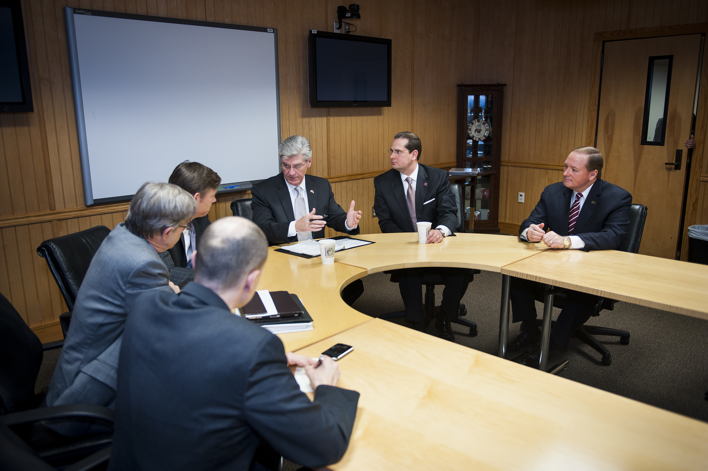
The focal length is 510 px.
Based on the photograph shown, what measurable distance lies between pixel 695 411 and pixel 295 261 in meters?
2.28

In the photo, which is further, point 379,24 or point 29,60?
point 379,24

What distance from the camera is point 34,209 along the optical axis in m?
3.34

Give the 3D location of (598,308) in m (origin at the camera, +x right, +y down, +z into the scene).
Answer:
(1.45, 0.43, 3.03)

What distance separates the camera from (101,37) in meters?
3.42

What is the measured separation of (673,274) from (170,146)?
11.1 ft

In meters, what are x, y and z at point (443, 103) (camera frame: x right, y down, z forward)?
(1.10, -1.63, 6.30)

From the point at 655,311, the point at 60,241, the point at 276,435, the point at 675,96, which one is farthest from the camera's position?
the point at 675,96

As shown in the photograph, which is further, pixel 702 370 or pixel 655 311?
pixel 655 311

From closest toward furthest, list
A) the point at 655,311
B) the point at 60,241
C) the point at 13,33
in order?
the point at 60,241 → the point at 13,33 → the point at 655,311

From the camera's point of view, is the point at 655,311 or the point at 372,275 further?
the point at 372,275

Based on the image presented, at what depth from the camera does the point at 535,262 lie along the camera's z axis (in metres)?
2.68

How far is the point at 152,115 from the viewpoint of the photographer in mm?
3768

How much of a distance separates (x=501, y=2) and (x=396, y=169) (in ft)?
12.6

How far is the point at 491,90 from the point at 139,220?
5399 millimetres

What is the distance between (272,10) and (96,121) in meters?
1.82

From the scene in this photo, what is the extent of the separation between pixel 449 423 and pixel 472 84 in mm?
5902

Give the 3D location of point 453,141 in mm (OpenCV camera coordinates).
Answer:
(1286, -1220, 6605)

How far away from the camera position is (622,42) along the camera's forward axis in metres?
5.43

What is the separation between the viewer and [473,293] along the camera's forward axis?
462cm

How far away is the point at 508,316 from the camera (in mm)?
2826

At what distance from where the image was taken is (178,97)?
3898mm

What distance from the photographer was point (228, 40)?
412cm
